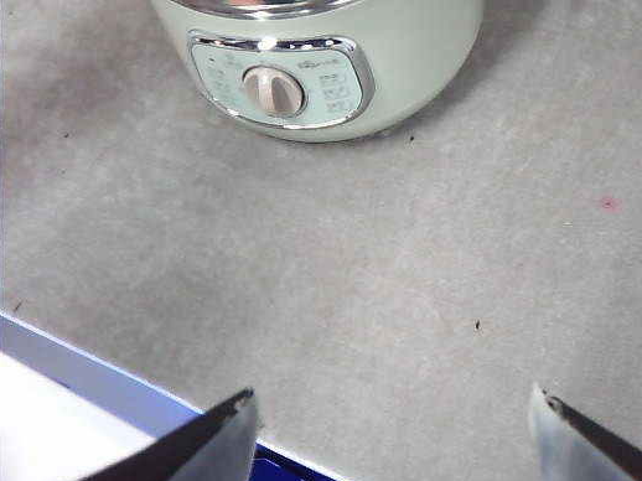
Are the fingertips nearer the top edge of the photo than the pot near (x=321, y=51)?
No
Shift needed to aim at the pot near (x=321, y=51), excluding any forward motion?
Left 49 mm and up 88 mm
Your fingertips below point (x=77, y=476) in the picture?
No
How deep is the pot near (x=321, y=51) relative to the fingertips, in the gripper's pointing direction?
256 mm
